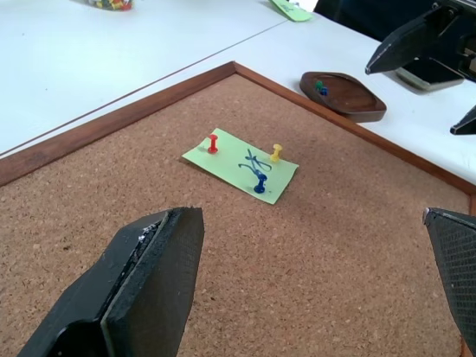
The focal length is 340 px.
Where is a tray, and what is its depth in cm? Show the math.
Pixel: (344, 96)
Edges: (303, 74), (384, 114)
Size in the image = √((384 - 303)² + (114 - 74)²) = 90 px
Physical size ≈ 10.7 cm
Distance from the camera = focal length × physical size / size in the image = 340 × 10.7 / 90 = 40.4 cm
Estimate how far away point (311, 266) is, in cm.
20.8
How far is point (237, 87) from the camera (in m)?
0.348
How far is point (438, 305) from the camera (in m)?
0.210
